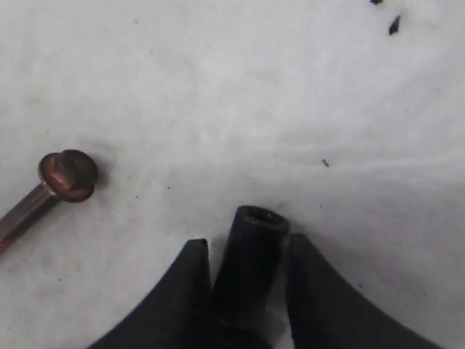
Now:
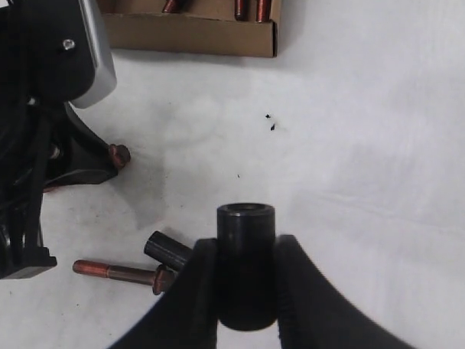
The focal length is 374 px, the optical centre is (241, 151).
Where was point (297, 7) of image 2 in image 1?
out of view
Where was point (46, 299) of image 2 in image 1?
out of view
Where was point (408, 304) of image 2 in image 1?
out of view
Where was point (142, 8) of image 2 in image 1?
out of view
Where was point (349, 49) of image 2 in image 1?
out of view
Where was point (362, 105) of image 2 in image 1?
out of view
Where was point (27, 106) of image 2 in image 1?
moved
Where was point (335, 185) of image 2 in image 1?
out of view
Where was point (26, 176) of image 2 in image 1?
moved
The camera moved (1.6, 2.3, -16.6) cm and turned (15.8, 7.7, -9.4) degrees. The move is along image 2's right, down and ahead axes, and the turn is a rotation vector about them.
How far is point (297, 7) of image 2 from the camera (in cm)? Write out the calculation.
Same point in image 1: out of view, so can't triangulate
Depth ≈ 30.7 cm
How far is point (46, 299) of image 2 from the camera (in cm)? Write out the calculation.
Same point in image 1: out of view, so can't triangulate
Depth ≈ 26.9 cm
